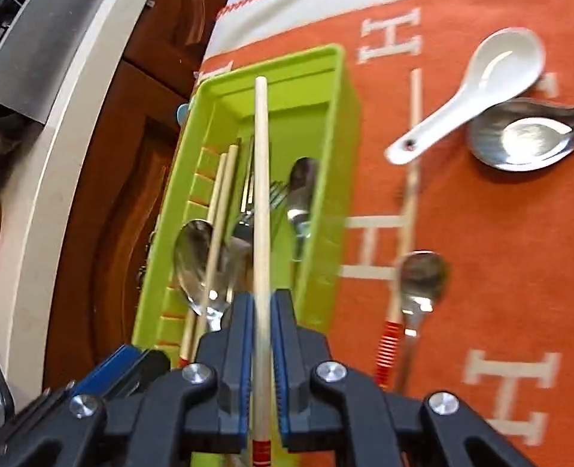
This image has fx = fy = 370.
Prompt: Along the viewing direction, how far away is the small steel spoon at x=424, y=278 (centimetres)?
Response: 16.7 centimetres

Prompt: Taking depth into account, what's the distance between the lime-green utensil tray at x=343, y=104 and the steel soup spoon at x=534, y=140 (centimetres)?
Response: 10.5 centimetres

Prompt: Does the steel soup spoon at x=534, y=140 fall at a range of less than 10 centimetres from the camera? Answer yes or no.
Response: no

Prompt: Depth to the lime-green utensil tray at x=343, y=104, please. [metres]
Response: 0.187 metres

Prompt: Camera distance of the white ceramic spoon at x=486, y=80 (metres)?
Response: 0.168 metres

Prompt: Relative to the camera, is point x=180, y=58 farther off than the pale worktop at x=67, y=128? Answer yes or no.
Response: yes

